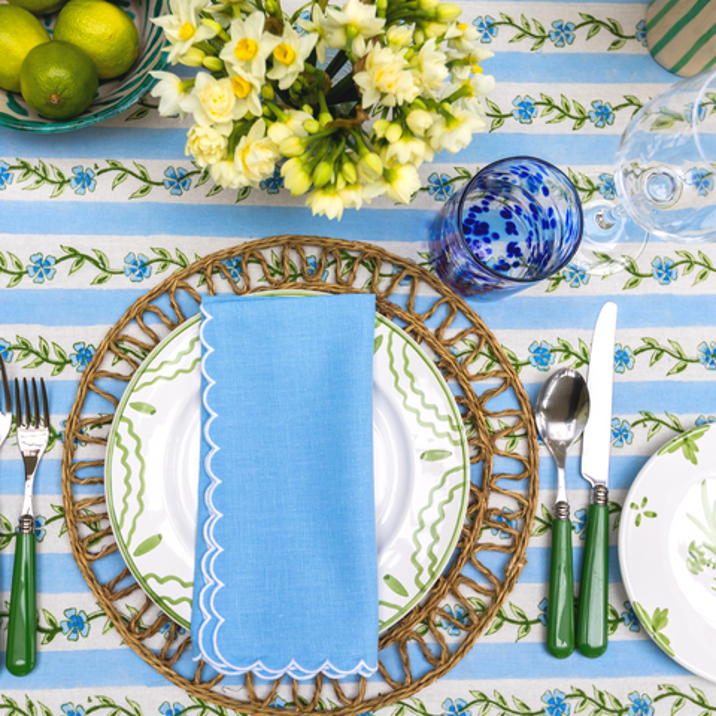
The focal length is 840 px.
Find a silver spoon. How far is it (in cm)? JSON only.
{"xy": [558, 440], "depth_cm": 60.3}
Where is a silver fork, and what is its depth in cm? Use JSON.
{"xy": [24, 542], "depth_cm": 57.0}
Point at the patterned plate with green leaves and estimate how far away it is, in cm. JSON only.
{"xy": [399, 470], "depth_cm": 57.7}
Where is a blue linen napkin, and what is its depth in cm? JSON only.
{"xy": [287, 488], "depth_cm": 54.2}
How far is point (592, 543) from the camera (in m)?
0.594
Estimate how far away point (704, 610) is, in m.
0.592
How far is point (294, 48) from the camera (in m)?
0.436
